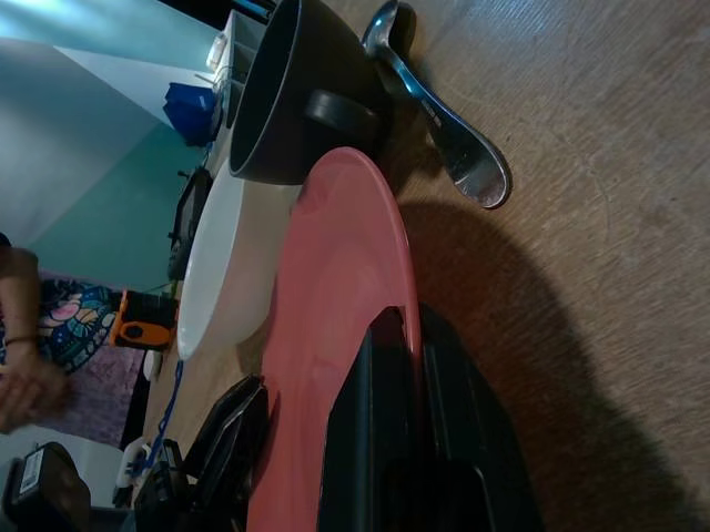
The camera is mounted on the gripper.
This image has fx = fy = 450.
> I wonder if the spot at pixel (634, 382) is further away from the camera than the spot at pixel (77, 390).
no
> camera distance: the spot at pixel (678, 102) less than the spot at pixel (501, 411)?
no
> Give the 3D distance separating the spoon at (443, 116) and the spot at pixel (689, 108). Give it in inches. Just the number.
3.7
